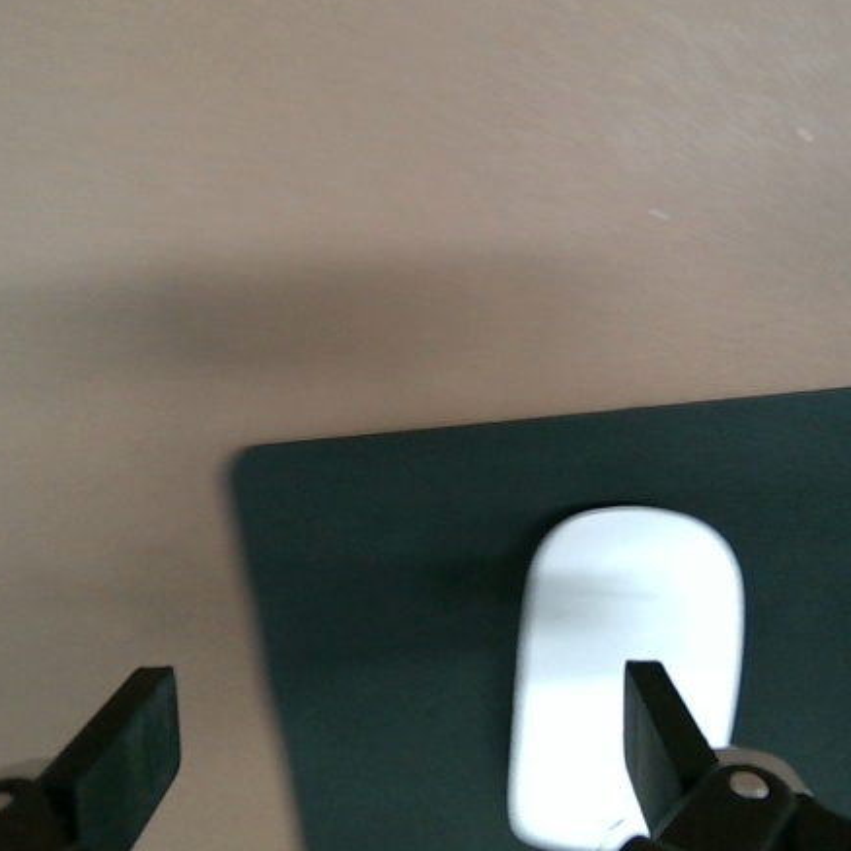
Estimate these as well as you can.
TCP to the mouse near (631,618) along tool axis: 4.3 centimeters
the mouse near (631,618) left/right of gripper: right
